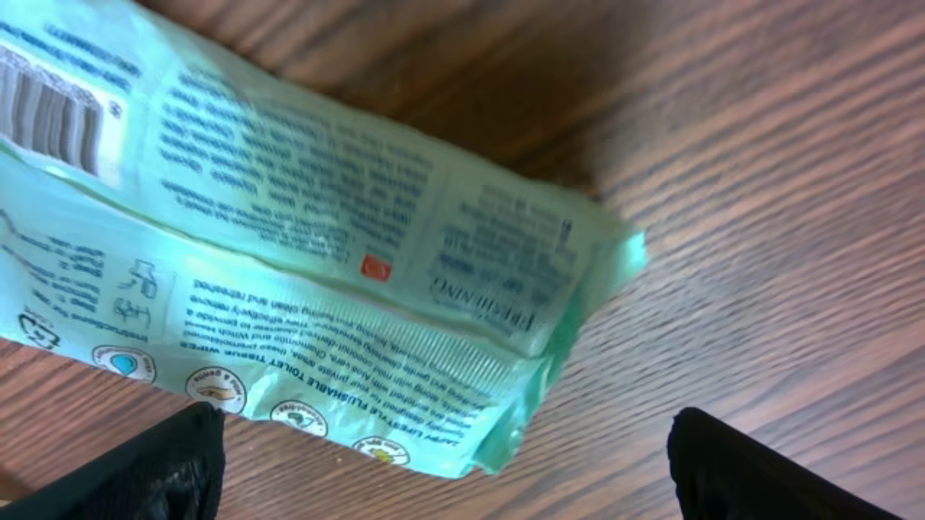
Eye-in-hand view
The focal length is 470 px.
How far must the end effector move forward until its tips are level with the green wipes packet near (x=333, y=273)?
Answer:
The approach depth from the fingertips to the green wipes packet near (x=333, y=273) is about 0.8 cm.
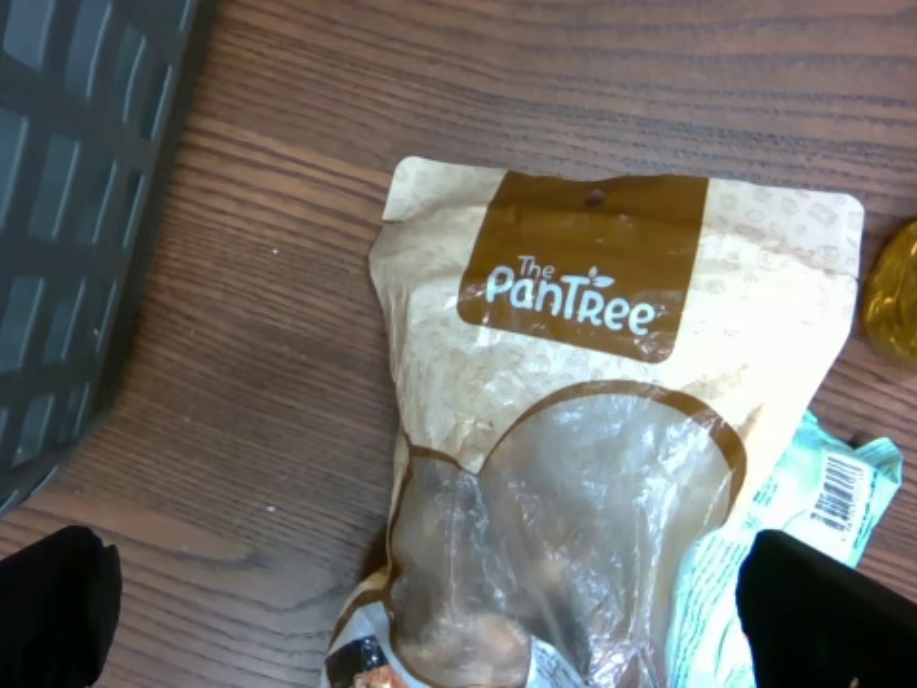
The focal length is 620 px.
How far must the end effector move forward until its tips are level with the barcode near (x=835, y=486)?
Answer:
The approach depth from the fingertips to the barcode near (x=835, y=486) is about 10.1 cm.
